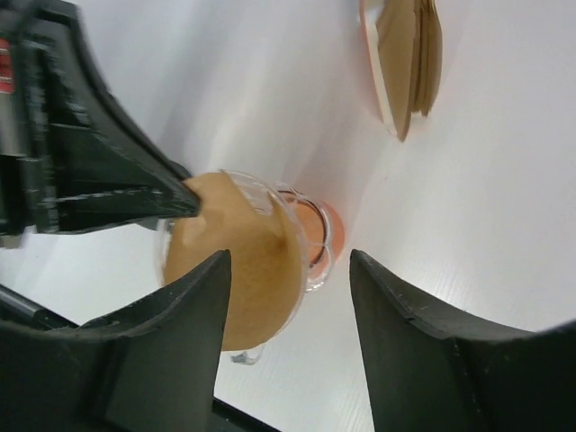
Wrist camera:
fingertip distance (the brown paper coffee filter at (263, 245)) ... 3.3 inches
